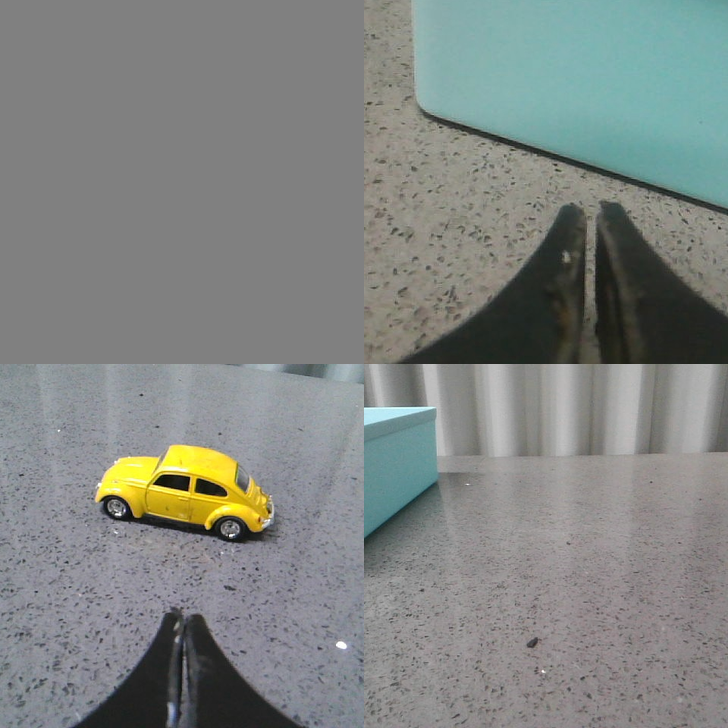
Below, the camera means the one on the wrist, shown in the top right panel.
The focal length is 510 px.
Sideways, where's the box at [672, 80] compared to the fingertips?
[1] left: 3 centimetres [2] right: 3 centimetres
2
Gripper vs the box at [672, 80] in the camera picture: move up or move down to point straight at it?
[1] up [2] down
1
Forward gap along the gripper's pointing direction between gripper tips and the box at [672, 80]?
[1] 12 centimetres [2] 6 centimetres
2
